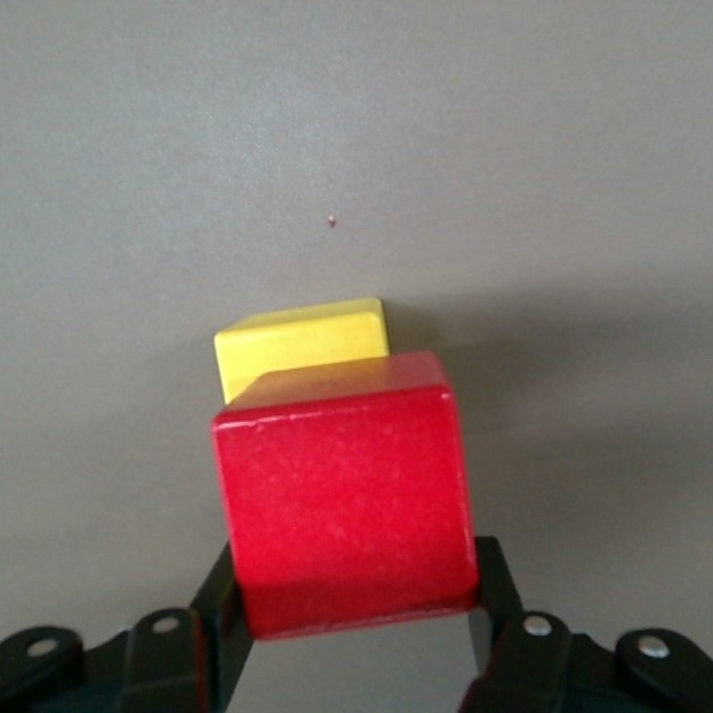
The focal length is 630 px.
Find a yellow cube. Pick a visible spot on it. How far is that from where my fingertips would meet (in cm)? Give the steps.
Where the fingertips would meet: pixel (365, 568), depth ~ 16.4 cm
Yellow cube: pixel (307, 343), depth ~ 19.9 cm
Forward = object depth - fingertip depth = 19.9 - 16.4 = 3.5 cm
Right of the fingertips ~ -2.0 cm
Down from the fingertips ~ -5.9 cm
Total distance = sqrt(forward**2 + right**2 + down**2) = sqrt(3.5**2 + (-2.0)**2 + (-5.9)**2) = 7.1 cm
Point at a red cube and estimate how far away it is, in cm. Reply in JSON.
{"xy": [346, 493], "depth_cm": 13.5}
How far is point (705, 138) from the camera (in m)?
0.228
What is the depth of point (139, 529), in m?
0.243
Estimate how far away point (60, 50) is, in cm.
21.6
